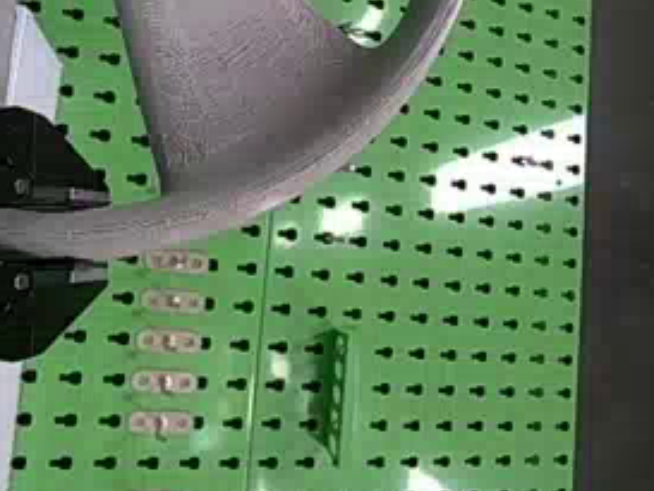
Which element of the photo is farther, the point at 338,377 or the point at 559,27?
the point at 559,27

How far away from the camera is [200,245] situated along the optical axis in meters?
0.657

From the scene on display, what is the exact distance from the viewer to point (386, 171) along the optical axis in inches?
28.81

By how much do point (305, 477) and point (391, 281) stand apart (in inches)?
11.34

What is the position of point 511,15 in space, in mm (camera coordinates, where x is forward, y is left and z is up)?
(799, -286, 358)

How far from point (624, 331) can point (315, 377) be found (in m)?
0.576

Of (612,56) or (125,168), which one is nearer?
(125,168)

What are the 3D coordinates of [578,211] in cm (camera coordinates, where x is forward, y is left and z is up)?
(81.5, -39.4, 5.3)

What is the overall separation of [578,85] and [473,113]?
7.93 inches

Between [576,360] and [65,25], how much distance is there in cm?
85.2

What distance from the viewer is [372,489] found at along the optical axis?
704 mm

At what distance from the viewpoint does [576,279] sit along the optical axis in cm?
80.8

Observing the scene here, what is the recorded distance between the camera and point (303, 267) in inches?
27.28

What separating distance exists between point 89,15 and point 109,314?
1.232ft

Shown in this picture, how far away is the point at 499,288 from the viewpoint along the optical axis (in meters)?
0.771

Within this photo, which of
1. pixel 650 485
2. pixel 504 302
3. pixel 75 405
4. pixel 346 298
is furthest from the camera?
pixel 650 485

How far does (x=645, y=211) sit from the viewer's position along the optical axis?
36.69 inches

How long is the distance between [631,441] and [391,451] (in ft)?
1.568

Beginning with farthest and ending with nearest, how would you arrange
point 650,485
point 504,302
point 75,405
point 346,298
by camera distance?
point 650,485 → point 504,302 → point 346,298 → point 75,405

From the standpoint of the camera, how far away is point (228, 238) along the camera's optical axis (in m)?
0.668

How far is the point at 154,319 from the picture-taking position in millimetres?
640

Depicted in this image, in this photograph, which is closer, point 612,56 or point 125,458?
point 125,458

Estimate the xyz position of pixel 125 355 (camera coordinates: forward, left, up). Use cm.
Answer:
(63.0, 24.7, -13.5)
